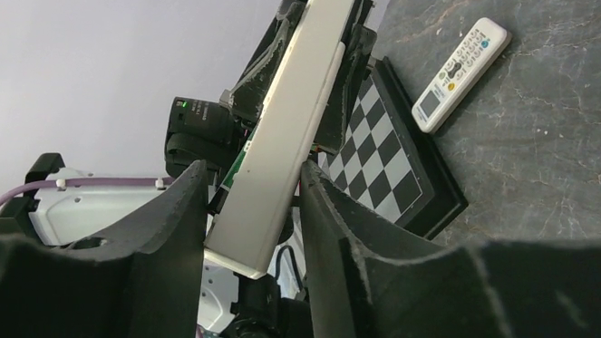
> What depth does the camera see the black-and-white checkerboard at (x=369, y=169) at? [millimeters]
Looks like 489 millimeters.
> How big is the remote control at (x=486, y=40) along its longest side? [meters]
Probably 0.129 meters.
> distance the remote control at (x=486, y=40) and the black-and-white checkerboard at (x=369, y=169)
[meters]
Somewhere around 0.195 meters.
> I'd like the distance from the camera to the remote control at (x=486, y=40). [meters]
It's about 0.390 meters away.
